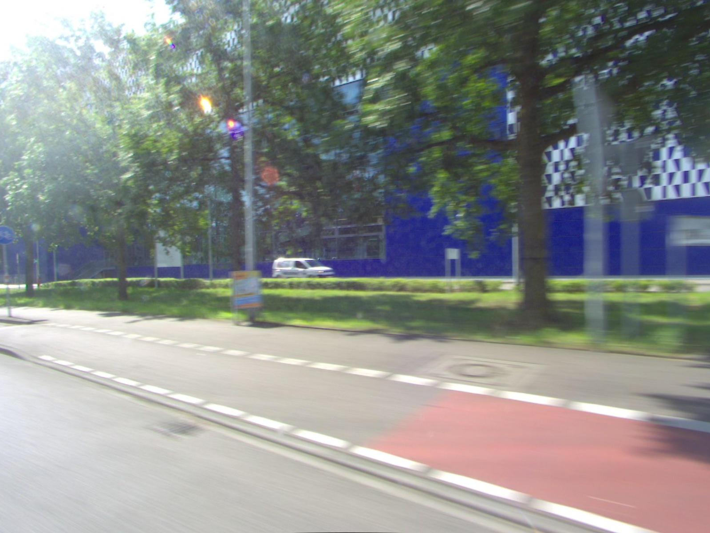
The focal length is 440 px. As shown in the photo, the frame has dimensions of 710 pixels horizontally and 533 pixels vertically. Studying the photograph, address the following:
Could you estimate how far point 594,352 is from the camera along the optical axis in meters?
6.63

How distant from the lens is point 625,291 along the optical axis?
54.2 feet

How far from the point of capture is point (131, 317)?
12.7m

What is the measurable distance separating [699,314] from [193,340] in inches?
517

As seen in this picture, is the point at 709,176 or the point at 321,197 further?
the point at 709,176

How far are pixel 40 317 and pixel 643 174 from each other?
16199mm

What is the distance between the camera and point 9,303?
63.1 feet

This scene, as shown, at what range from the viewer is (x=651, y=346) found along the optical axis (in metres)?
6.58

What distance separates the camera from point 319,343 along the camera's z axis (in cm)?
806

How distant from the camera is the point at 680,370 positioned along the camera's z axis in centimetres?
551

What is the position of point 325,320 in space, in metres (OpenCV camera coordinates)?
(-0.72, 1.29, 10.73)

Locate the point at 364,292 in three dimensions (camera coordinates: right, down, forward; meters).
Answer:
(0.46, 1.23, 20.98)

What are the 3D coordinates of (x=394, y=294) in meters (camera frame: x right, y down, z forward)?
(1.79, 1.23, 20.04)

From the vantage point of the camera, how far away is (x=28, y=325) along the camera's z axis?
11.6m

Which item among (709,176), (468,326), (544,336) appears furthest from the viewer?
(709,176)

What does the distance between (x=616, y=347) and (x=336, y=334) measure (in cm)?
485

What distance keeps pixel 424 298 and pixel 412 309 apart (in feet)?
10.2

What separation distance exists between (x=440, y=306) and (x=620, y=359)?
953cm

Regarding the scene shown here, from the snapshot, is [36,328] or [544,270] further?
[36,328]

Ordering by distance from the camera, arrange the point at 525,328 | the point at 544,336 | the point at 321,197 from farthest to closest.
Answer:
the point at 321,197
the point at 525,328
the point at 544,336

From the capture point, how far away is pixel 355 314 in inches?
538

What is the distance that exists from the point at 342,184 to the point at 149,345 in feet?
23.4
